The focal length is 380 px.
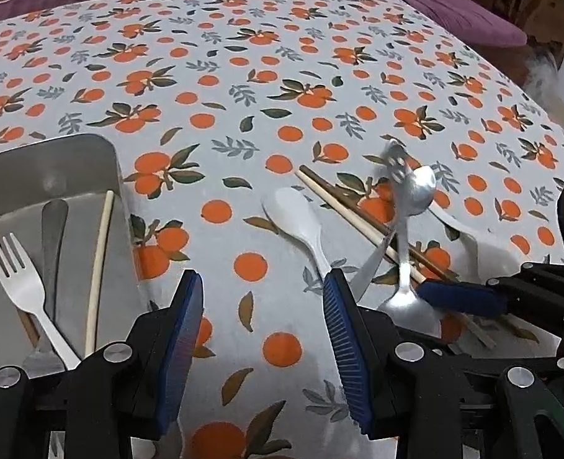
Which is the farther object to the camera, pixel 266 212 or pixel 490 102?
pixel 490 102

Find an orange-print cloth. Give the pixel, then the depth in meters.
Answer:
[265, 73], 0.379 meters

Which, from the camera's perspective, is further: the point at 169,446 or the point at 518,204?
the point at 518,204

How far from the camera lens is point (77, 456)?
0.164 ft

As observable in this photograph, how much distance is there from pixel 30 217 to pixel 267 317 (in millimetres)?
179

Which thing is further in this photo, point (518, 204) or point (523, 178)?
point (523, 178)

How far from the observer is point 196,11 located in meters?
0.476

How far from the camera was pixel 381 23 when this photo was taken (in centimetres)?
52.1

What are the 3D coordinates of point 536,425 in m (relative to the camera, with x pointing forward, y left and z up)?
(0.058, -0.052, -0.042)

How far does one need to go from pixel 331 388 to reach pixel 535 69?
1.781 m

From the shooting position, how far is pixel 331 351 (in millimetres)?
209

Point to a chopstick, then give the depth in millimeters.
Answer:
(101,259), 220 millimeters

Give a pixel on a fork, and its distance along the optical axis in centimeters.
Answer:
(20, 278), 18.6 centimeters

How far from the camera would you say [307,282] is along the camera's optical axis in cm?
23.5

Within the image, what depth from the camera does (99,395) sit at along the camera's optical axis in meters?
0.065

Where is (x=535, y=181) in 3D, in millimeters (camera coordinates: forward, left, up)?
(328, -262, 41)

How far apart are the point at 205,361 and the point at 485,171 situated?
0.295 m

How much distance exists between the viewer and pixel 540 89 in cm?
139.1

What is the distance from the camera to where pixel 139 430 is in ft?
0.225

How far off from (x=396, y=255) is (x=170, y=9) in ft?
1.548
